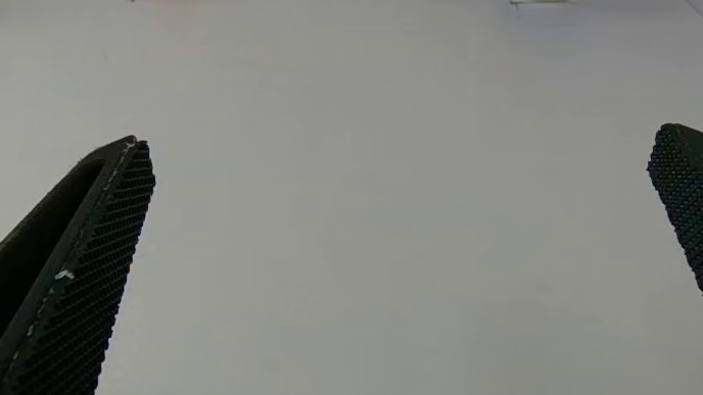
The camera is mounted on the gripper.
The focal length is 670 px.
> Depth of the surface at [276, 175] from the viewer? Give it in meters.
It's 0.347 m away.
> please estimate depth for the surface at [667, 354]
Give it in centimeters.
25.8 cm from the camera.
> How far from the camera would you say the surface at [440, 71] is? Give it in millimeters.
It's roughly 425 mm from the lens.
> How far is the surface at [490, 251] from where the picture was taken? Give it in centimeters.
Roughly 30.2 cm from the viewpoint.
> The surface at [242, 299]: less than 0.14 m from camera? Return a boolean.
False
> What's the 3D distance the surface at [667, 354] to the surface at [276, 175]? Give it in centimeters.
Roughly 19.8 cm in a straight line.
